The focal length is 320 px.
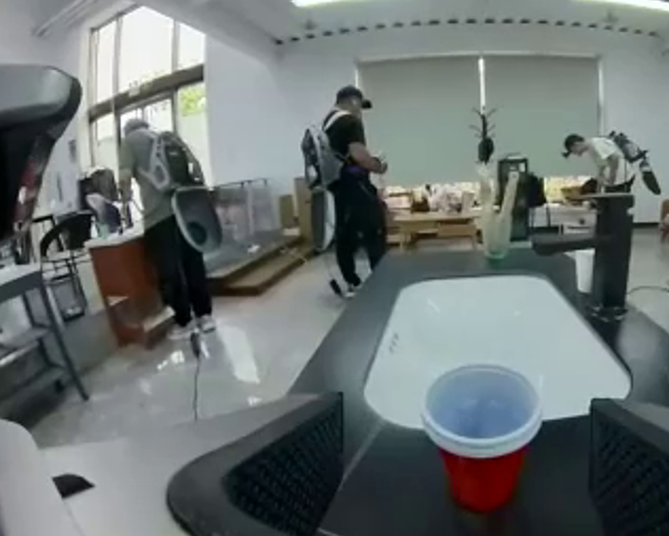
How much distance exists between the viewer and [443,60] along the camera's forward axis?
366.4 centimetres

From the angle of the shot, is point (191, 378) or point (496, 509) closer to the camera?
point (496, 509)

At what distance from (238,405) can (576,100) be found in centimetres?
499.9

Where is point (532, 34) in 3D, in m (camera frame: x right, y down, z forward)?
(2.337, -3.140, 3.005)

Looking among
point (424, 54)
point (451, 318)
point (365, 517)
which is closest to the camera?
point (365, 517)

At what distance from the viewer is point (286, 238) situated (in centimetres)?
461.7

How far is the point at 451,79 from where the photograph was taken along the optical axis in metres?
3.714

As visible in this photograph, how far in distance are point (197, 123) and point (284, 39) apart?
6.860 feet

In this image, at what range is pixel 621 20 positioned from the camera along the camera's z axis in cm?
216.3

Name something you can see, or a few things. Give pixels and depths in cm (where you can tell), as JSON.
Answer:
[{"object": "black counter", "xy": [422, 511], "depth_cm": 20.3}, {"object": "red cup", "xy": [483, 437]}]

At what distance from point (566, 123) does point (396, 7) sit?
2754 millimetres

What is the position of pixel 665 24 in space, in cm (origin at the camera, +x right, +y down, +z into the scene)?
(377.4, -316.0, 183.9)

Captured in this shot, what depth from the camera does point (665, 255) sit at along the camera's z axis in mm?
2064

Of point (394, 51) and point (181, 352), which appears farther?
point (394, 51)

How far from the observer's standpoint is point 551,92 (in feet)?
10.686

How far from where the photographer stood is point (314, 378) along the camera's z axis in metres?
0.398

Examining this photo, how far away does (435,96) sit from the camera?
3.867m

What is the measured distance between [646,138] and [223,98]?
20.732 ft
